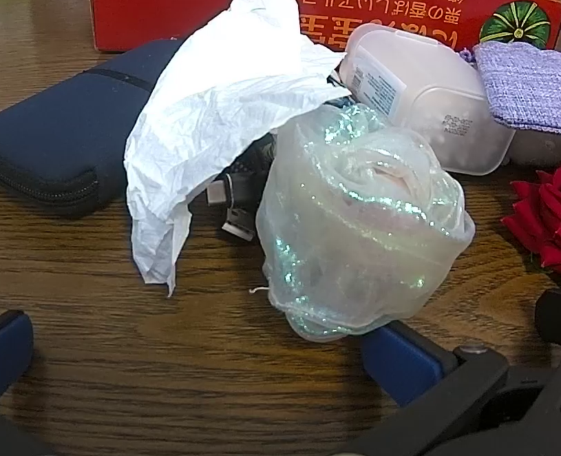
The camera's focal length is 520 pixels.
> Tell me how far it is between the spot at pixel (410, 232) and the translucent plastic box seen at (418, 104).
11.0 cm.
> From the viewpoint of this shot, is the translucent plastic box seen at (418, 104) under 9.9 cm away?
No.
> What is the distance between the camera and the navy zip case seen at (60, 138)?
18.1 cm.
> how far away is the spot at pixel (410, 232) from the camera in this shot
12.1 cm.
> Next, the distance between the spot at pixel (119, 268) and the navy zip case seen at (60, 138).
5.6 cm.
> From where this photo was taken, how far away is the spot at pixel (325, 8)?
29.2 cm.
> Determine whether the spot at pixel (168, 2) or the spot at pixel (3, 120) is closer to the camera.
The spot at pixel (3, 120).
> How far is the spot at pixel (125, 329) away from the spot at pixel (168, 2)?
20.2 cm.
